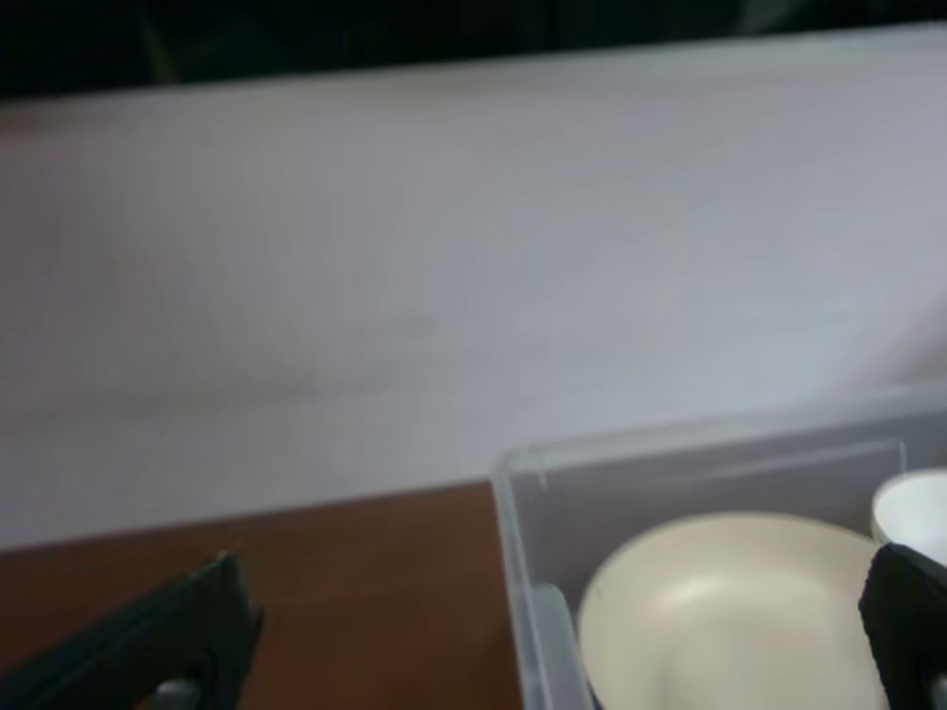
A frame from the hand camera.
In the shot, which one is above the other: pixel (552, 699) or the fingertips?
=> the fingertips
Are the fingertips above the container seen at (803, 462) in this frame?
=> no
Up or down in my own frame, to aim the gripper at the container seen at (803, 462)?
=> down
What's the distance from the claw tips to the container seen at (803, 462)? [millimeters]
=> 390
